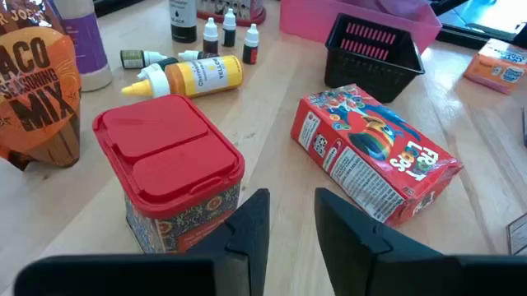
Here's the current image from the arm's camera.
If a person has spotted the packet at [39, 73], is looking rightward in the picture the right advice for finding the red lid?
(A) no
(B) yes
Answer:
B
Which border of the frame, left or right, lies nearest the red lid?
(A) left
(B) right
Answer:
A
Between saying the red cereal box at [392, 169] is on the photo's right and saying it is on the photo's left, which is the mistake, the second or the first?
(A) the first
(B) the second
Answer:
B
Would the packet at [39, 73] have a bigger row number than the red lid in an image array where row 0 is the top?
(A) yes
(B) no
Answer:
B
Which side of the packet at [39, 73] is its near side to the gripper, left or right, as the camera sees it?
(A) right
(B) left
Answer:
A
